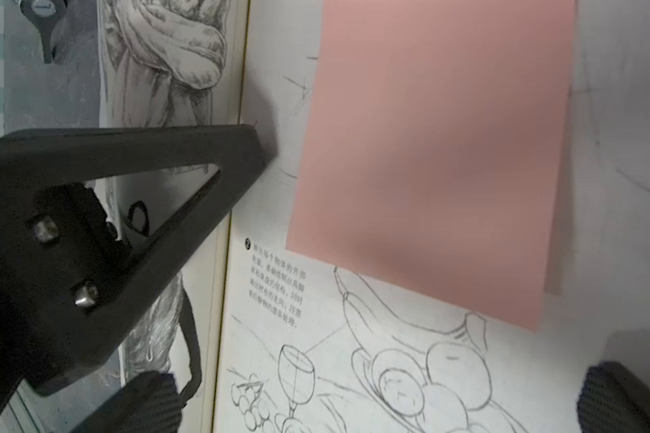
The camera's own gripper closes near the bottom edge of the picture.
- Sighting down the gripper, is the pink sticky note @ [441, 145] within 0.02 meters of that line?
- No.
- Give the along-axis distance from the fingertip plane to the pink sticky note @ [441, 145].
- 4.6 centimeters.
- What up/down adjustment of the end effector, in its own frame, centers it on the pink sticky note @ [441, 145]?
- Up by 3.6 centimeters.
